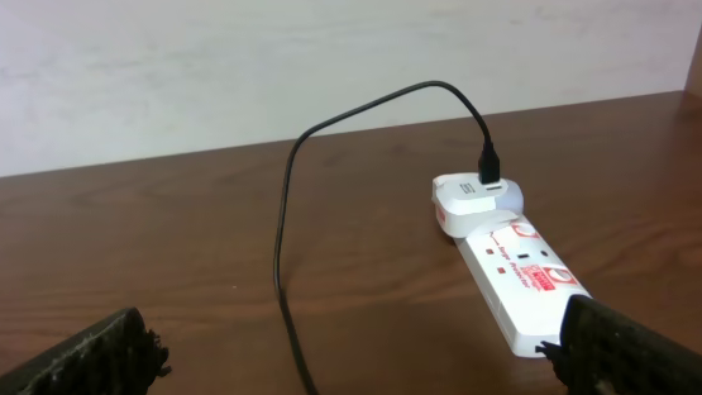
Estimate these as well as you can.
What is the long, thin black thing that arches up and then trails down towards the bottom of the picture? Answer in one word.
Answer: Cable
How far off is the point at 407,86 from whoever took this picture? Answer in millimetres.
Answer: About 601 millimetres.
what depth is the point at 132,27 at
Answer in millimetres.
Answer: Close to 515 millimetres.
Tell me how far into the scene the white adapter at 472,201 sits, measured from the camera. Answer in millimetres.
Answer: 339 millimetres, roughly.
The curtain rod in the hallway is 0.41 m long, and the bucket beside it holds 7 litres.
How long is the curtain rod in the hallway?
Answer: The curtain rod is 0.41 m long.
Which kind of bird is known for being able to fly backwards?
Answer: The hummingbird
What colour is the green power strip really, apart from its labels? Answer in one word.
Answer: White
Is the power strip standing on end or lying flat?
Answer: Lying flat
